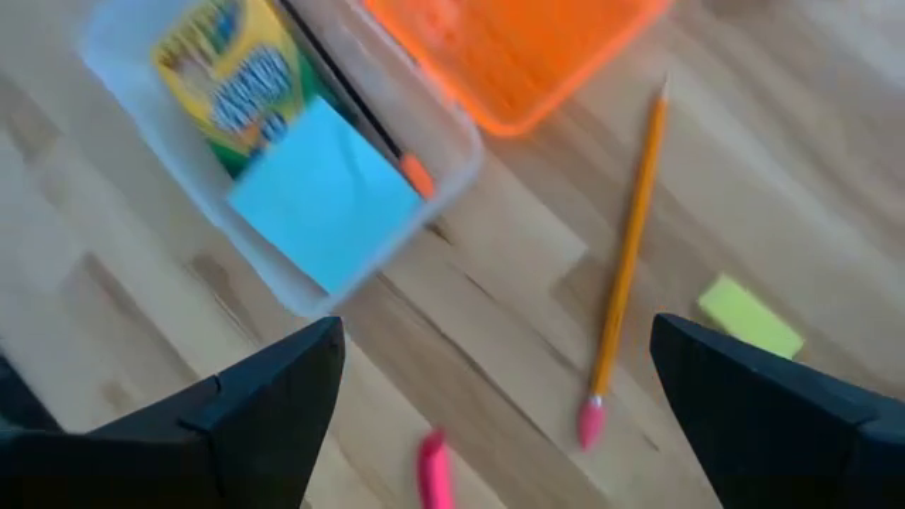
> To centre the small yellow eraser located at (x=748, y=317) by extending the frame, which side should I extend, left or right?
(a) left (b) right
b
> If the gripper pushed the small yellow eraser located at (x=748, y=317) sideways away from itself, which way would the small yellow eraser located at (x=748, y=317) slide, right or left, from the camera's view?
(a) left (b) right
b
